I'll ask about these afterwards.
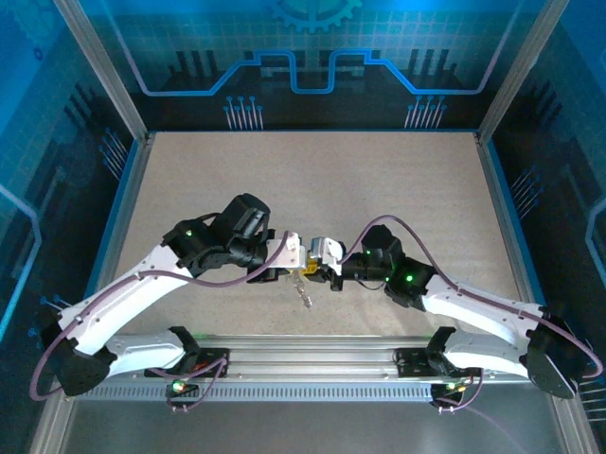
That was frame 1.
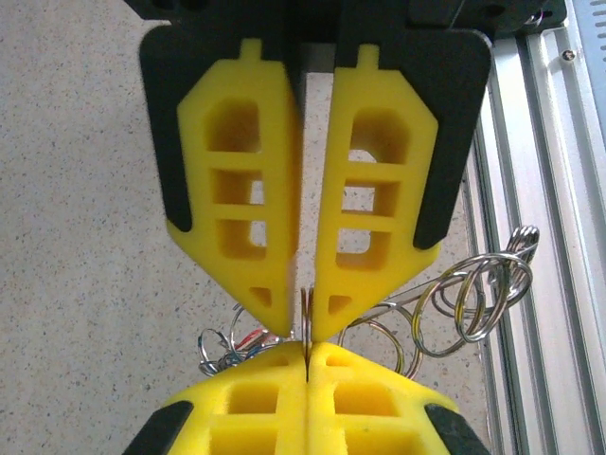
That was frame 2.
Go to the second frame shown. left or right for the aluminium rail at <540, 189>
right
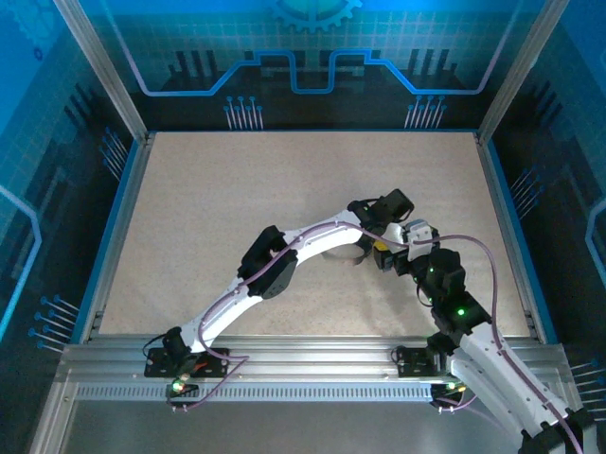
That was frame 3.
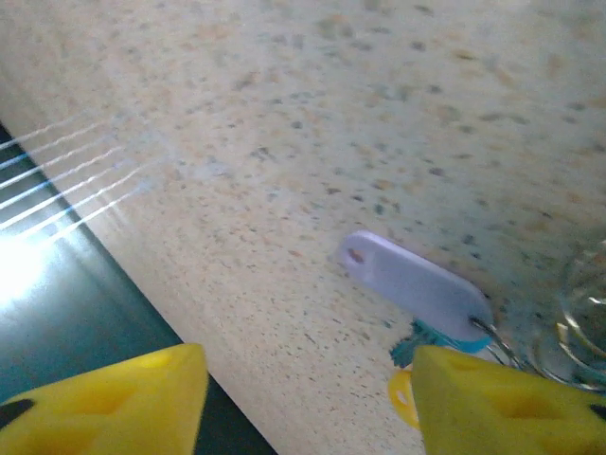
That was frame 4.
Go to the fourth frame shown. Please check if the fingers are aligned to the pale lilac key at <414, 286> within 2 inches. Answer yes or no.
yes
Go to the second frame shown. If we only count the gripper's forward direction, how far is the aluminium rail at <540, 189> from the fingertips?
8 inches
